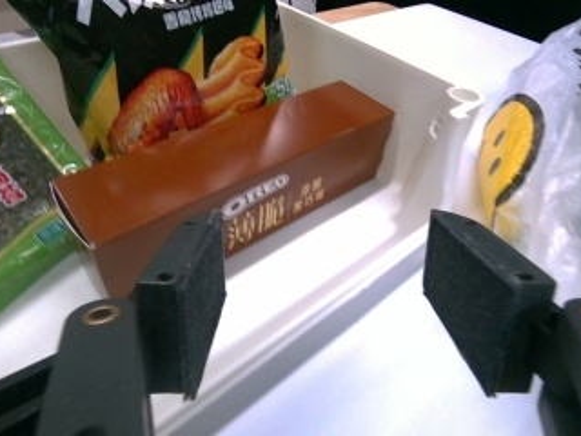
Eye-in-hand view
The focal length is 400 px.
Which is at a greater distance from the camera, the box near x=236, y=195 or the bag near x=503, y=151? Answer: The bag sits farther back.
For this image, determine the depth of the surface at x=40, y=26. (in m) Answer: About 0.175 m.
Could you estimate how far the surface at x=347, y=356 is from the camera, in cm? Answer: 18.3 cm from the camera.
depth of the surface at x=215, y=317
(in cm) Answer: The depth is 9.3 cm.
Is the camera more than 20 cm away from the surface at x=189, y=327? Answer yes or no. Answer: No
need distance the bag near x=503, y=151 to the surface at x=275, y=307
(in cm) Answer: Around 16.2 cm, point to point.
